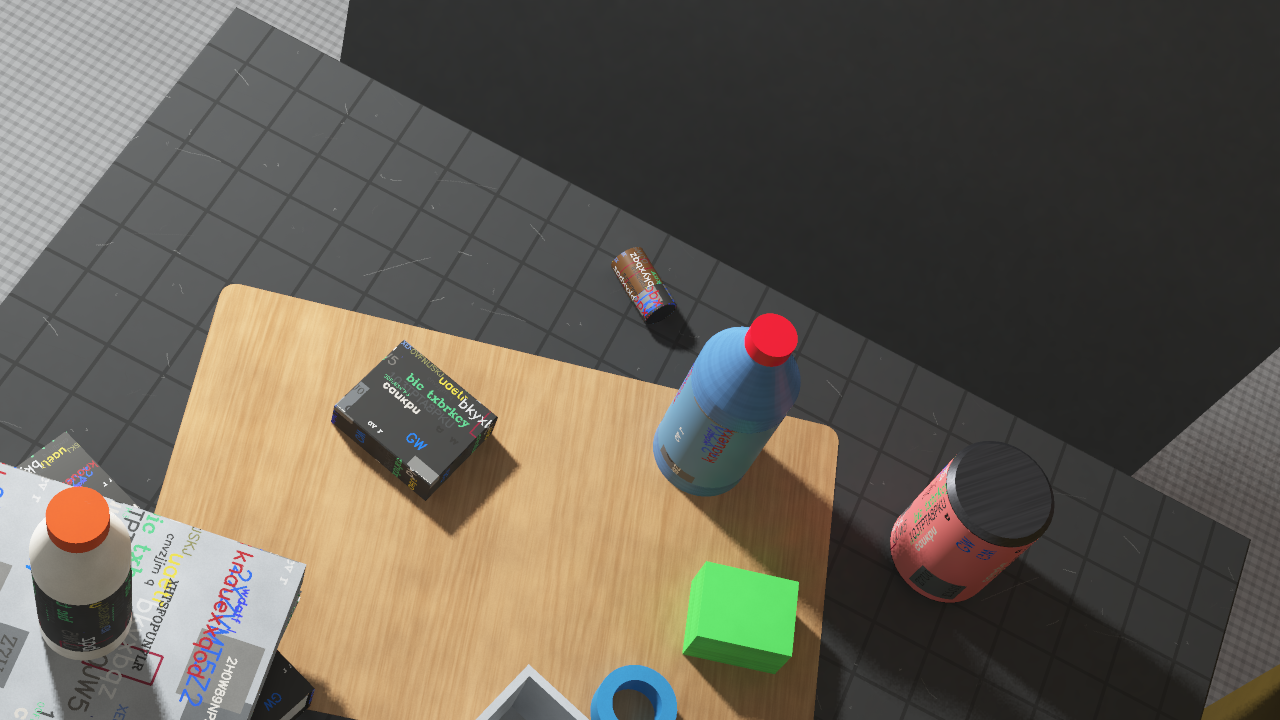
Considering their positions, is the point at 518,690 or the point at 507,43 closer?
the point at 518,690

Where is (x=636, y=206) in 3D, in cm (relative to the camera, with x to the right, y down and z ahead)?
(-0.3, -14.7, 171.7)

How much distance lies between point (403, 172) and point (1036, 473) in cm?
48.9

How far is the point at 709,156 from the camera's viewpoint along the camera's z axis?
63.56 inches

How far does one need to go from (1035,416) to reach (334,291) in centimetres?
76.9

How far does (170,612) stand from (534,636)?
23.9 cm

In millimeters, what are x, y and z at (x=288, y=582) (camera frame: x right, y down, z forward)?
(-203, 129, 1040)

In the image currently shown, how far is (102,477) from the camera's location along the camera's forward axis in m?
1.088

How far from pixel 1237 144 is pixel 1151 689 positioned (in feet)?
1.363

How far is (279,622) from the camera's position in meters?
1.028

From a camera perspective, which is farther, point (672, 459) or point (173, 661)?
point (672, 459)

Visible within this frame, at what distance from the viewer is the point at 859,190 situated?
1.566 meters

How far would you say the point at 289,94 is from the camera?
1.293 m

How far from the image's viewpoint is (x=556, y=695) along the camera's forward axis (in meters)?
1.063

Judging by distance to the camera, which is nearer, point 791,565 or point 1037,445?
point 791,565

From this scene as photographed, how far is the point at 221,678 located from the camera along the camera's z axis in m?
1.005

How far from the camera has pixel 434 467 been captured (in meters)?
1.154
